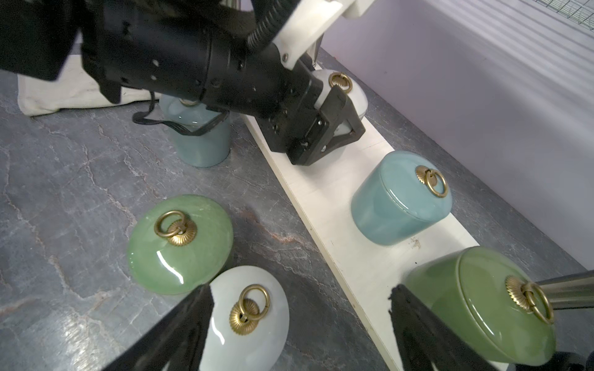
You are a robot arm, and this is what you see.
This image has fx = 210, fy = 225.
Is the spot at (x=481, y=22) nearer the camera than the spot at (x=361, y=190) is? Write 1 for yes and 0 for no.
0
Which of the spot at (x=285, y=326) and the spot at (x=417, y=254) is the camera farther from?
the spot at (x=417, y=254)
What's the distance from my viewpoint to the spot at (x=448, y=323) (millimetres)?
169 millimetres
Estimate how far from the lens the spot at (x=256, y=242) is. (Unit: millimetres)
273 millimetres
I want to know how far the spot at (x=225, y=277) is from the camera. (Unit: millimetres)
172 millimetres
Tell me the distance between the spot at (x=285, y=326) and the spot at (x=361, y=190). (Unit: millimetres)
148 millimetres
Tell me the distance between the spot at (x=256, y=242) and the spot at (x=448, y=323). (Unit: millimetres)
208 millimetres
